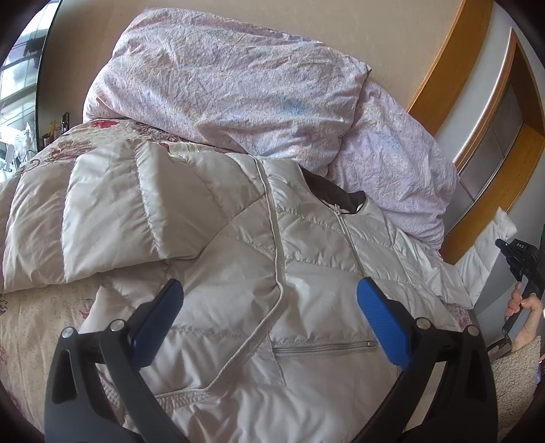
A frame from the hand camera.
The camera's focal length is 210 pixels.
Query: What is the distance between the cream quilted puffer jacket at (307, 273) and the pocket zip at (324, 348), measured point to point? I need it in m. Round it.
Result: 0.08 m
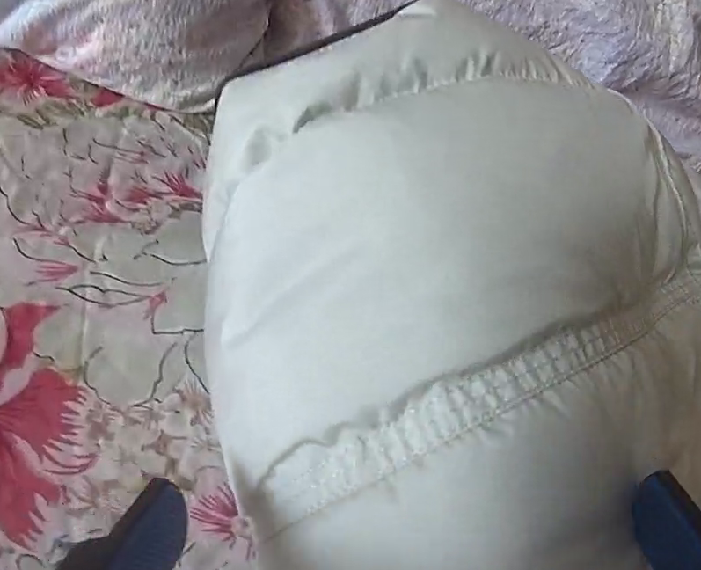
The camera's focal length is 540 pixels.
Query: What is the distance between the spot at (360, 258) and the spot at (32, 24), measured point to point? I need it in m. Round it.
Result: 0.22 m
